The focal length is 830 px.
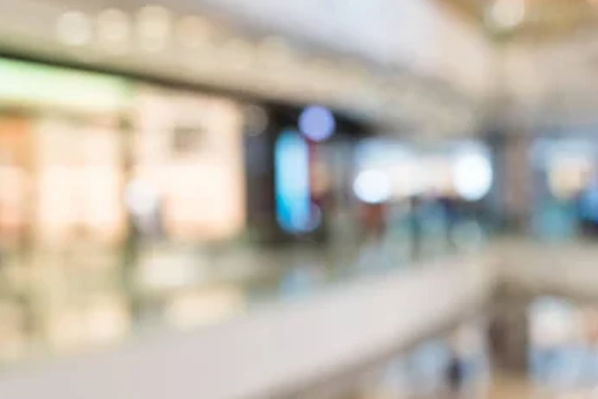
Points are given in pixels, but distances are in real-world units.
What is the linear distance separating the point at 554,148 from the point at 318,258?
992 cm

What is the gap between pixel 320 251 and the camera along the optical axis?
30.8 ft

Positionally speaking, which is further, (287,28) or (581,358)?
(581,358)

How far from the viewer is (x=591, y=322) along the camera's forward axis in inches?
675

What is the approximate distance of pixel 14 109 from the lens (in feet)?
31.8

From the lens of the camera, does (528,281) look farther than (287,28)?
Yes

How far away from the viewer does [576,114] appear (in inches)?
579

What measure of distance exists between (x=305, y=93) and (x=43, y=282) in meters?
6.18

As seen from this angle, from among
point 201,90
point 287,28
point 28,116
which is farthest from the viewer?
point 201,90

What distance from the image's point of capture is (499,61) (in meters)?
15.3

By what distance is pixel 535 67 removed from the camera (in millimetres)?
14902

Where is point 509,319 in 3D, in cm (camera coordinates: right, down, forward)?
(446, 253, 1724)

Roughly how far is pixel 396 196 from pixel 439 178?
2235mm

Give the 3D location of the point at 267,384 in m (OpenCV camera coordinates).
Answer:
(-0.27, 1.59, 7.12)

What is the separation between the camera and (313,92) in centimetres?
1160

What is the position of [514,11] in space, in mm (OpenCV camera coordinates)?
(4084, -3558, 15718)

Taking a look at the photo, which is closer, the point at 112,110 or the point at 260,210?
the point at 112,110

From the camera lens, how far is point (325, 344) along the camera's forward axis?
7.95 meters

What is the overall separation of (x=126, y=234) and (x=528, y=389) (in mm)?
9257

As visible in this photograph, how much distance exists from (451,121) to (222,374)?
1044cm

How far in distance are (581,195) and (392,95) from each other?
5.67m

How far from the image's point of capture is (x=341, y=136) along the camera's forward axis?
52.3 feet

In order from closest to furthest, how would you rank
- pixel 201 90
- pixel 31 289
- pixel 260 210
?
1. pixel 31 289
2. pixel 201 90
3. pixel 260 210
